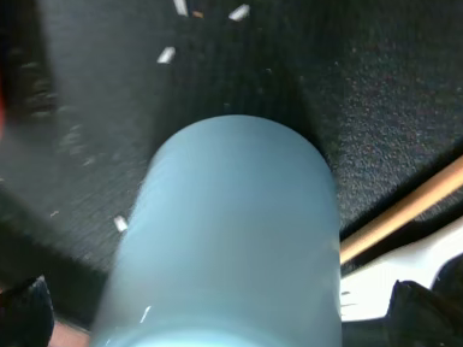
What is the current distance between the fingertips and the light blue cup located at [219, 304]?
Roughly 0.1 cm.
